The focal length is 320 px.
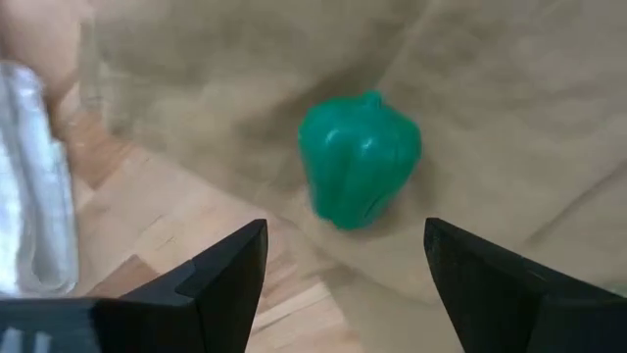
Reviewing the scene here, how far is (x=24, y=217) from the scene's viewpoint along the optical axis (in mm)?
189

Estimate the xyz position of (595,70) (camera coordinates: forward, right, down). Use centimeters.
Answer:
(11.5, 10.0, -3.9)

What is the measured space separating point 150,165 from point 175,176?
1.6cm

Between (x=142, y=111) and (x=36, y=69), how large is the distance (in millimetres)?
63

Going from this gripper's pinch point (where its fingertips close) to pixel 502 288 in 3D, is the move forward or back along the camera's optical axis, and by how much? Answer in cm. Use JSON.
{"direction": "back", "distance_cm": 4.2}

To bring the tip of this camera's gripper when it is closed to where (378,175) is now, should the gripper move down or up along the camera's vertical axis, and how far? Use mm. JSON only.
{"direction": "up", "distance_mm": 19}

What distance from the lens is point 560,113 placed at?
12.4 centimetres

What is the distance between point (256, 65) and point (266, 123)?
0.026 metres

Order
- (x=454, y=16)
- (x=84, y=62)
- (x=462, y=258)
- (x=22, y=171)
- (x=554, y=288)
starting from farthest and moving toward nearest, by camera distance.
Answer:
(x=22, y=171), (x=84, y=62), (x=454, y=16), (x=462, y=258), (x=554, y=288)

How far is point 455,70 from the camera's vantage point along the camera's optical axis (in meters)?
0.127

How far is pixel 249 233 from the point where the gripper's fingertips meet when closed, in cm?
3.6

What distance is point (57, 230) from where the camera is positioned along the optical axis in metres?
0.205

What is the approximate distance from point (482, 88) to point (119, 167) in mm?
195

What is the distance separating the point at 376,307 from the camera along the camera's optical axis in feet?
0.650

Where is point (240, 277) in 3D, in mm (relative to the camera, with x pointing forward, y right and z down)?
(80, -20, 25)

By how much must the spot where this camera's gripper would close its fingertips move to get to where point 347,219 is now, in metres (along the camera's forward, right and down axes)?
(0.024, 0.001, -0.001)

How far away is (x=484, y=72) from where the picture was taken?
124 millimetres

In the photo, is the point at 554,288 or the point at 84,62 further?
the point at 84,62

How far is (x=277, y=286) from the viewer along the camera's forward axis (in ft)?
0.683

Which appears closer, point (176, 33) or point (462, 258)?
point (462, 258)

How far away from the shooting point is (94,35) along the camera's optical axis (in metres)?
0.143

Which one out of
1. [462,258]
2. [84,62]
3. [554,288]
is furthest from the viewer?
[84,62]

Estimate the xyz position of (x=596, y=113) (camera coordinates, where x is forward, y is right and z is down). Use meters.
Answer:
(0.121, 0.106, -0.024)

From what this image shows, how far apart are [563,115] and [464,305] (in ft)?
0.301

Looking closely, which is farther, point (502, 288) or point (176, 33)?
point (176, 33)

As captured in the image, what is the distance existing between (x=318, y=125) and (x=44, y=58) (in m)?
0.154

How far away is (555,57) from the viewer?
11.6cm
